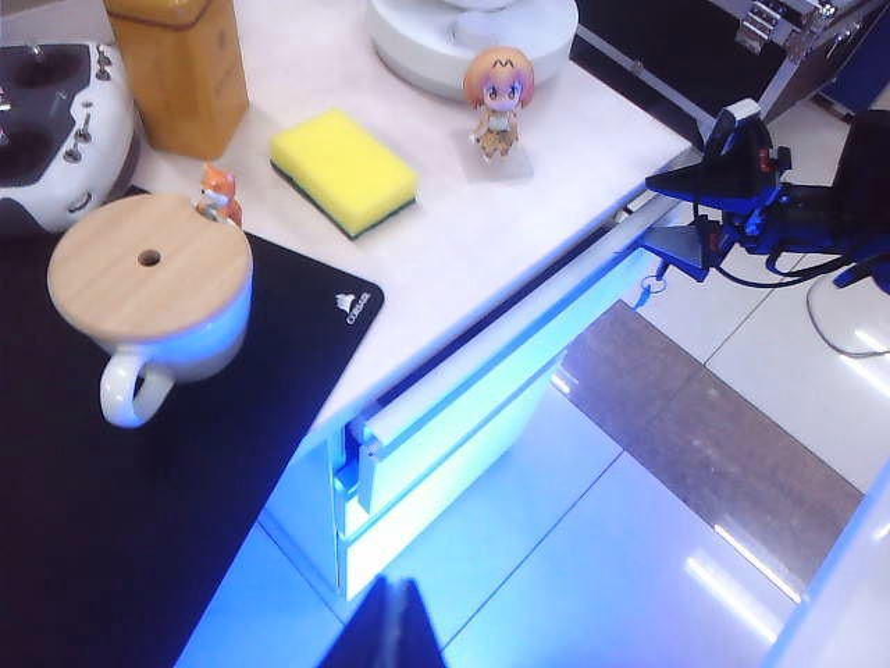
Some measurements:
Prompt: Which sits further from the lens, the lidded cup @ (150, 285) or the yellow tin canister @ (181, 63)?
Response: the yellow tin canister

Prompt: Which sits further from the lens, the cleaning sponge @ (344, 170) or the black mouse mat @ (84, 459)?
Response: the cleaning sponge

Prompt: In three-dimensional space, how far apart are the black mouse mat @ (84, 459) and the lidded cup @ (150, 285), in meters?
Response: 0.113 meters

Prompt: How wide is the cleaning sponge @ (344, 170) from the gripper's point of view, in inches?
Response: 2.9 inches

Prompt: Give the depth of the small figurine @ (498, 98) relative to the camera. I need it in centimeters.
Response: 49.6 centimeters

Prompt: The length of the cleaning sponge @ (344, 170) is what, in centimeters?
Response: 10.4 centimeters

